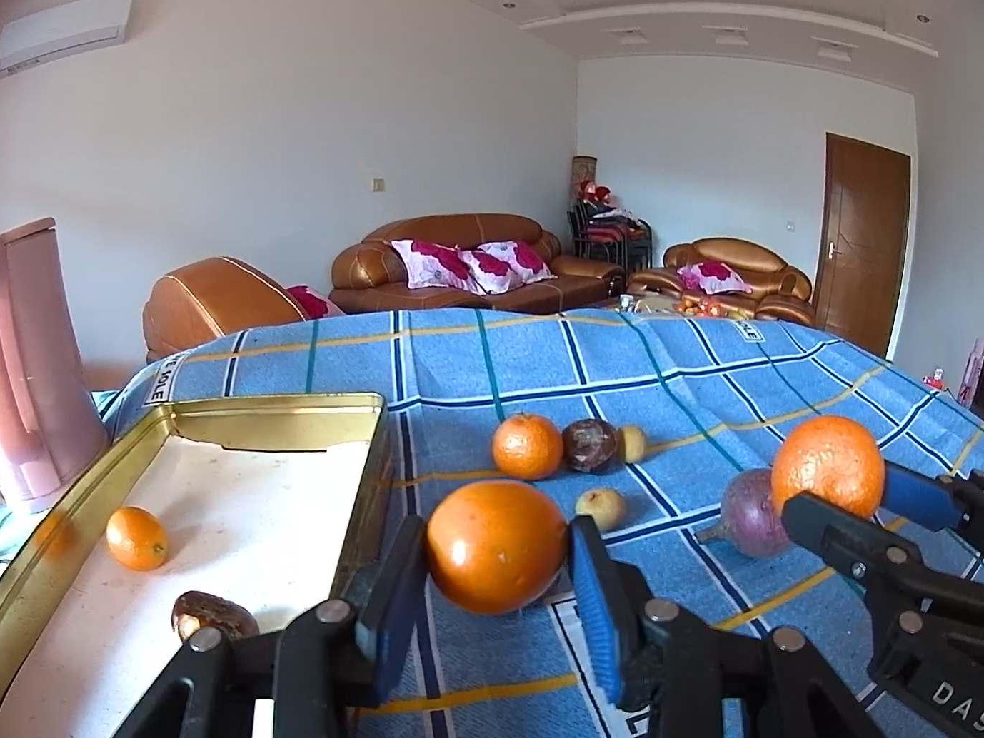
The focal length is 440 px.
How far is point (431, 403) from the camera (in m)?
0.342
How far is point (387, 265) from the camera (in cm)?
235.6
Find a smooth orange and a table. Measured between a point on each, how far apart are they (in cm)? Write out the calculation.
Smooth orange: pixel (496, 547), depth ≈ 10.0 cm
Table: pixel (760, 387), depth ≈ 38.2 cm
Gap in the image plane ≈ 27.2 cm
Depth gap = 38.2 - 10.0 = 28.2 cm
Straight-line distance = sqrt(gap in the image plane^2 + depth gap^2) = sqrt(27.2^2 + 28.2^2) = 39.2 cm
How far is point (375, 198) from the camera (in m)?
2.555
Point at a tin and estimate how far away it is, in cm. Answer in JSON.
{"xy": [282, 405], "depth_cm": 28.3}
